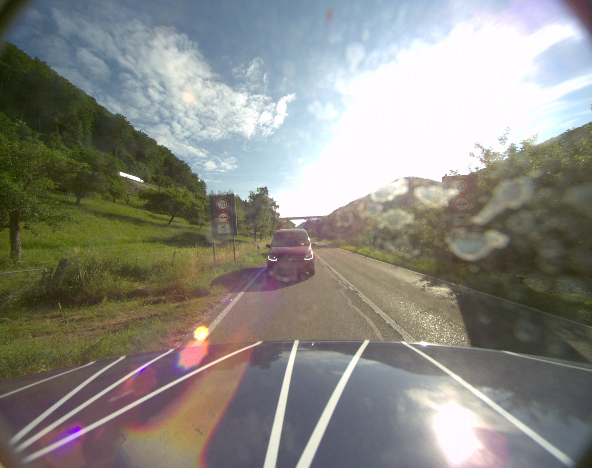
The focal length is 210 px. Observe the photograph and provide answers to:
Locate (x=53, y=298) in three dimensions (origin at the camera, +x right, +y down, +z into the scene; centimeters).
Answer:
(-609, 156, 519)

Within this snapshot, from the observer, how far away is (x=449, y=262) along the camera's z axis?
873 centimetres

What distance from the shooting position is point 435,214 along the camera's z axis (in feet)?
36.4

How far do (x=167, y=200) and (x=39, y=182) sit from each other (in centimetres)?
2183

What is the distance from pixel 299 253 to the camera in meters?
7.60

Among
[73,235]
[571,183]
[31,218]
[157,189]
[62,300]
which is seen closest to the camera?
[571,183]

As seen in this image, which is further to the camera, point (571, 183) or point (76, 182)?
point (76, 182)

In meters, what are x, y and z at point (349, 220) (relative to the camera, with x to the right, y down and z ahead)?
(7.36, -2.23, 29.23)

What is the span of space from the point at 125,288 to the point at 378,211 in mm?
47964

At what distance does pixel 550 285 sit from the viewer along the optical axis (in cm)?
697

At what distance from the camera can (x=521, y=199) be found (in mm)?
7700

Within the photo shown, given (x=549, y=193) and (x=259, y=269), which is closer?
(x=549, y=193)

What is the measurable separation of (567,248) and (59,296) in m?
14.8

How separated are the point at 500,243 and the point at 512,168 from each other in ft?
9.60

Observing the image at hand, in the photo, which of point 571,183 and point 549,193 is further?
point 549,193

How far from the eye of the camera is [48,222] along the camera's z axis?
344 inches

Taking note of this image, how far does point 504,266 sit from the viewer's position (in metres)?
7.07

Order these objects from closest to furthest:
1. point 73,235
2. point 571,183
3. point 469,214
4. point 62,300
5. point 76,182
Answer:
point 571,183
point 62,300
point 469,214
point 73,235
point 76,182

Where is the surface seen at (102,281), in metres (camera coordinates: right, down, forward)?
(-5.42, 1.26, 5.80)

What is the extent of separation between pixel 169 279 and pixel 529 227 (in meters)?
10.7

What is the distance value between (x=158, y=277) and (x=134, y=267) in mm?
836

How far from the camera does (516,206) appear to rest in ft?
27.7

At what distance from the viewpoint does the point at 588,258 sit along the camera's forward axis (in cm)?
514
